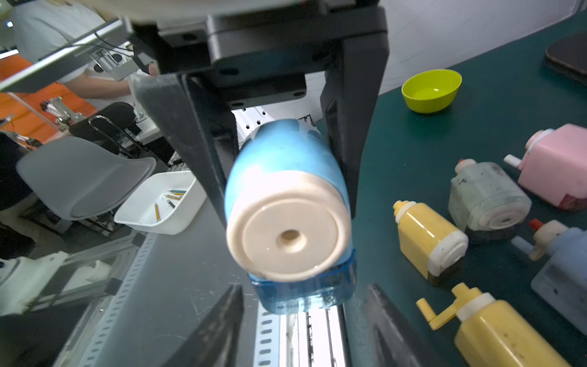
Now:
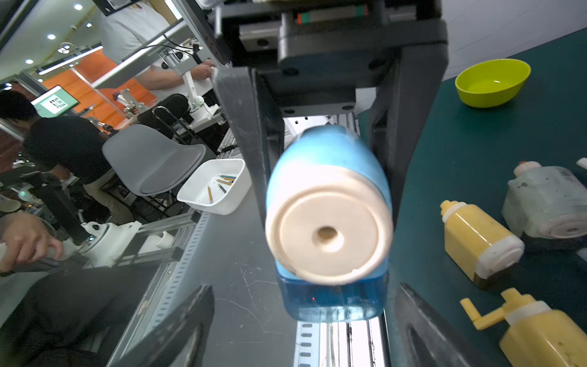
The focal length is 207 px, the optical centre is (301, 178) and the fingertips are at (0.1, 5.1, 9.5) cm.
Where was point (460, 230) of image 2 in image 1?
[412, 229]
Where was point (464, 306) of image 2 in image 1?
[420, 307]
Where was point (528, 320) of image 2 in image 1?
[477, 314]
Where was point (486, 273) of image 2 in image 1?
[438, 270]
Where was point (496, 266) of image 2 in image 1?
[446, 262]
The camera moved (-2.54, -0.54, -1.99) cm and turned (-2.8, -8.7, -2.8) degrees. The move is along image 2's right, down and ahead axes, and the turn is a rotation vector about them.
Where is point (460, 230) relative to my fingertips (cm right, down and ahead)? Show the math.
Match in image 1: (412, 229)
Lens distortion: small
Without the rotation = (412, 229) rotated by (2.8, 8.7, 2.8) degrees = (452, 230)
Parallax in x = 452 − 460 = -8 px, too small to triangulate
Depth by eye ≈ 25.2 cm
Right of the camera ≈ 19.5 cm
Down from the camera ≈ 5.9 cm
From the fingertips = (right, down, depth) − fingertips = (19.5, 5.9, 25.2) − (0.1, 5.1, 9.5) = (19.4, 0.8, 15.7) cm
Between the fingers? no
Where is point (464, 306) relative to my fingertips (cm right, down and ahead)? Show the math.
Match in image 1: (420, 307)
Lens distortion: small, but non-square pixels can throw off triangulation
Depth by eye ≈ 24.5 cm
Right of the camera ≈ 19.4 cm
Down from the camera ≈ 14.2 cm
From the fingertips = (right, down, depth) − fingertips = (19.4, 14.2, 24.5) − (0.1, 5.1, 9.5) = (19.3, 9.1, 15.0) cm
Between the fingers? no
